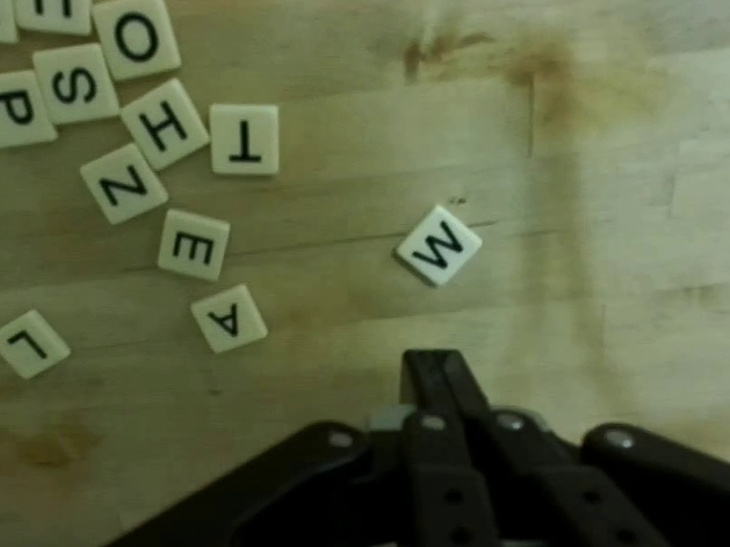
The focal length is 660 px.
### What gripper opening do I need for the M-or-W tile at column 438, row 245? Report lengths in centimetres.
1.9 centimetres

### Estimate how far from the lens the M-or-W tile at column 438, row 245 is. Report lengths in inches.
7.8 inches

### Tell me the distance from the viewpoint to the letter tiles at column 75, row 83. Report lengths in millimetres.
176 millimetres

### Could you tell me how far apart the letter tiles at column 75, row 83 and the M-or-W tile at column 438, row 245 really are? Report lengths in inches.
4.4 inches

